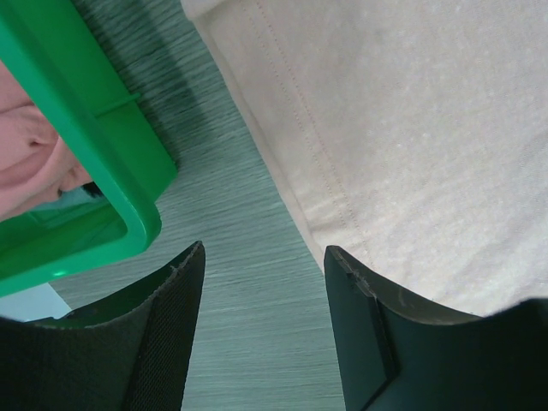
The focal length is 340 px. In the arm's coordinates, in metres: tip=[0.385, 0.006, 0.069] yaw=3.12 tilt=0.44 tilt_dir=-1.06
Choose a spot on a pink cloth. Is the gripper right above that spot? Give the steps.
Pink cloth: at (40, 167)
Spot straight below the gripper: (289, 195)
Error right in the image ≈ -0.127 m
Error up in the image ≈ 0.021 m
Image right, in the arm's axes = (cos(yaw), sin(yaw)) = (cos(3.12), sin(3.12)) = (-1.000, 0.022)
Image up, in the arm's axes = (-sin(yaw), cos(yaw)) = (-0.022, -1.000)
Move = error right × image right + error up × image up = -0.127 × (-1.000, 0.022) + 0.021 × (-0.022, -1.000) = (0.127, -0.024) m
New position = tip + move = (0.385, 0.006) + (0.127, -0.024) = (0.512, -0.018) m
Length of the move = √(0.127² + (-0.024)²) = 0.129 m
Lined up (within 0.02 m)? 0.129 ≥ 0.02, so no
